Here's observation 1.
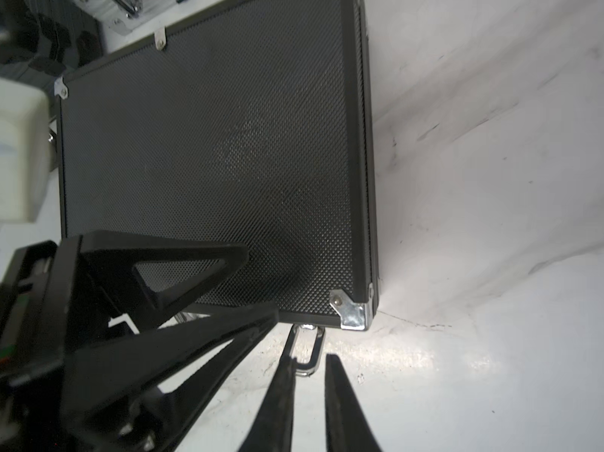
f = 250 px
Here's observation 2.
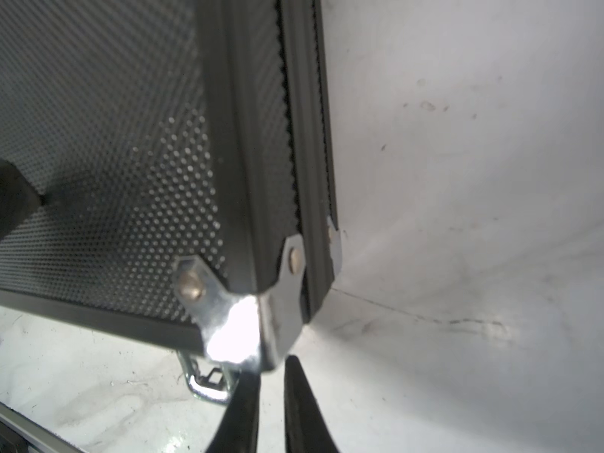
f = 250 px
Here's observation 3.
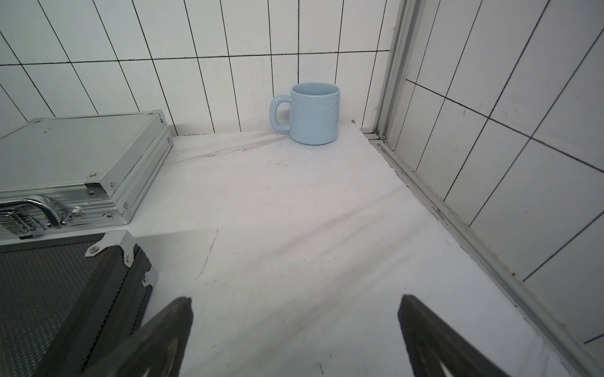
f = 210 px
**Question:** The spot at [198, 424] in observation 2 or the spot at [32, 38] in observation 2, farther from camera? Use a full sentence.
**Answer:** Seen from the camera, of the spot at [198, 424] in observation 2 and the spot at [32, 38] in observation 2 the further one is the spot at [198, 424] in observation 2.

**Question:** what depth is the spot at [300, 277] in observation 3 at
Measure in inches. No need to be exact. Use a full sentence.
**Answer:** Relative to the camera, the spot at [300, 277] in observation 3 sits at a depth of 8 inches.

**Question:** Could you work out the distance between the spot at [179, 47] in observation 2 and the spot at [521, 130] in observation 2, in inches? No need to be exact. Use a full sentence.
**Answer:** The straight-line distance between the spot at [179, 47] in observation 2 and the spot at [521, 130] in observation 2 is 4 inches.

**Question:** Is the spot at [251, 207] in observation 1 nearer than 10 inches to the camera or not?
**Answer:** Yes

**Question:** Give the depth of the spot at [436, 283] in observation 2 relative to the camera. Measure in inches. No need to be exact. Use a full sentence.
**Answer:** The distance between the lens and the spot at [436, 283] in observation 2 is 4 inches.

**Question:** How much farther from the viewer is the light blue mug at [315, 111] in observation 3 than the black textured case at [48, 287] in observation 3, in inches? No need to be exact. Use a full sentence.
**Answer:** The light blue mug at [315, 111] in observation 3 is farther from the camera than the black textured case at [48, 287] in observation 3 by 9 inches.

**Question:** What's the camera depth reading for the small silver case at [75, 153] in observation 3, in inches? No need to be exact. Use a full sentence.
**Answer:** Relative to the camera, the small silver case at [75, 153] in observation 3 sits at a depth of 11 inches.

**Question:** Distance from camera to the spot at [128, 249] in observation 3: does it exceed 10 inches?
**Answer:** No

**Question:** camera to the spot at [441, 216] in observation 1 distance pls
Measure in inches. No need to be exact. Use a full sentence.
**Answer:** The spot at [441, 216] in observation 1 sits 7 inches from the camera.

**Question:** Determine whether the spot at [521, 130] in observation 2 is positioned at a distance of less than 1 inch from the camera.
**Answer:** No

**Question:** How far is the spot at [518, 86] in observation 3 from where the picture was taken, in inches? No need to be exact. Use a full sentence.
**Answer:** Looking through the camera, the spot at [518, 86] in observation 3 is about 9 inches away.

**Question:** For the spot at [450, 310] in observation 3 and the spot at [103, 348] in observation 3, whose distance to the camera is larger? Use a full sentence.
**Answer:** Of the two, the spot at [450, 310] in observation 3 and the spot at [103, 348] in observation 3, the farther is the spot at [450, 310] in observation 3.

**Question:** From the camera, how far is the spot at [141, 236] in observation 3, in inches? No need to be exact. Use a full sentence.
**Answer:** The spot at [141, 236] in observation 3 appears at a camera distance of 10 inches.

